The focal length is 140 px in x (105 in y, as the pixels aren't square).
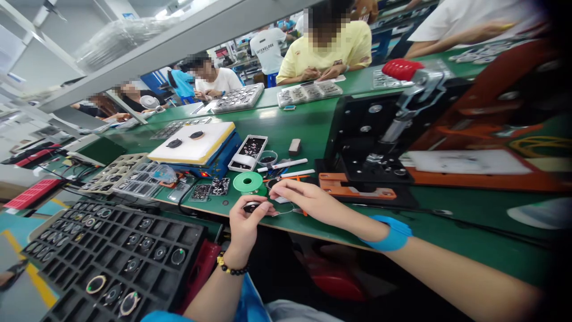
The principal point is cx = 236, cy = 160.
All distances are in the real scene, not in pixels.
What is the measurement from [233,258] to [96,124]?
1.45 m

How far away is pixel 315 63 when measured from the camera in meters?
0.79

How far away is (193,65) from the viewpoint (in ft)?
2.95

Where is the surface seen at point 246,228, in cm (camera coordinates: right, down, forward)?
(1.7, 15.9, 24.5)

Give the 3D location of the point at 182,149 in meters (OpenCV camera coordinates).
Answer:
(-0.160, -0.041, 0.405)

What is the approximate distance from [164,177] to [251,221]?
36.1cm

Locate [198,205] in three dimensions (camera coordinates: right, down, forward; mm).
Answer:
(-112, 172, 403)

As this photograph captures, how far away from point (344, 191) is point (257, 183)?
17.7cm

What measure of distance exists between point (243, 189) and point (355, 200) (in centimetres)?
23.0

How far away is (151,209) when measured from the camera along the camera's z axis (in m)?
0.75

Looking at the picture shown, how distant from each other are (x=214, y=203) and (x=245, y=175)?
14.5 cm

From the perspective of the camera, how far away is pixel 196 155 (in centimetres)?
36.7

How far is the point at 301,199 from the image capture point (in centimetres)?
22.4

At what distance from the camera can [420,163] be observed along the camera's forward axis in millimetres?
284

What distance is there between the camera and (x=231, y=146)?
466 millimetres

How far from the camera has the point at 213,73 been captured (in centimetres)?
102.6

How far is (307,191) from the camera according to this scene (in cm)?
23.2

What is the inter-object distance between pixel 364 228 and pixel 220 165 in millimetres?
338

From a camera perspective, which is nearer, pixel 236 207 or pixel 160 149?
pixel 236 207
